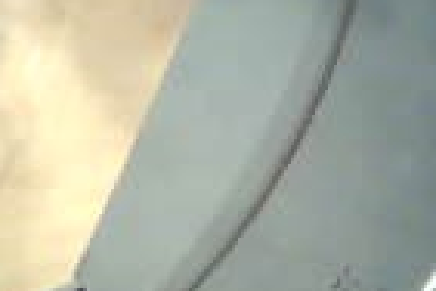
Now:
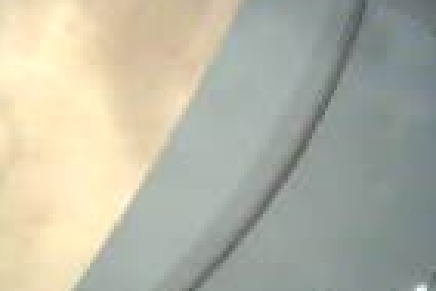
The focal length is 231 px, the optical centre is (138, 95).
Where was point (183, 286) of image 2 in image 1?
[200, 267]
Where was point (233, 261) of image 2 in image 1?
[248, 239]
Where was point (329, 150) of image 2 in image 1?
[337, 119]
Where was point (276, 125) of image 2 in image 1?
[282, 98]
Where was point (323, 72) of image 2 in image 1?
[325, 41]
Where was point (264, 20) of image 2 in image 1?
out of view
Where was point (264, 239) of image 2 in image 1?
[277, 215]
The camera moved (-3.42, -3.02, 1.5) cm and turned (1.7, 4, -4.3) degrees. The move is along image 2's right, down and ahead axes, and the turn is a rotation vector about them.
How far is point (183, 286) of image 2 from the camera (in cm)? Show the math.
Same point in image 1: (200, 267)
Lens distortion: too large to triangulate
Depth ≈ 63.5 cm
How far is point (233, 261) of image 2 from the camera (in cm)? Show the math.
Same point in image 1: (248, 239)
Lens distortion: too large to triangulate
Depth ≈ 56.5 cm
